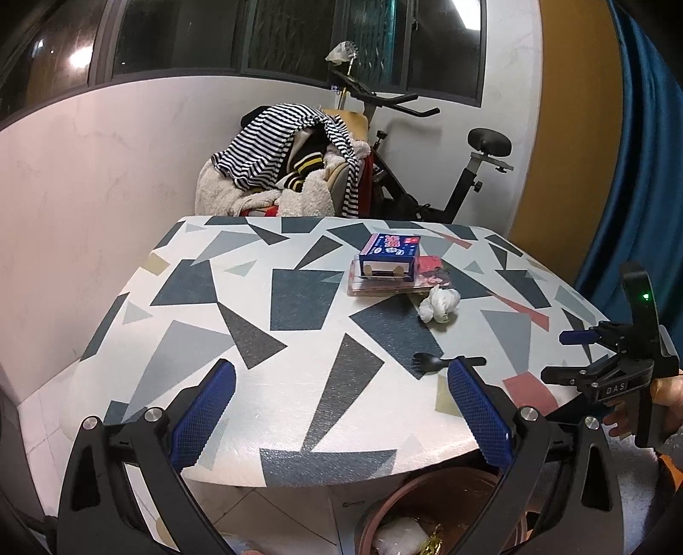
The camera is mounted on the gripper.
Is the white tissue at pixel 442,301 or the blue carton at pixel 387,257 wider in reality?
the blue carton

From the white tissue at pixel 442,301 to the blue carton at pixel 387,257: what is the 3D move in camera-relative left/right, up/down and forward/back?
left 0.070 metres, then up 0.059 metres, then forward 0.024 metres

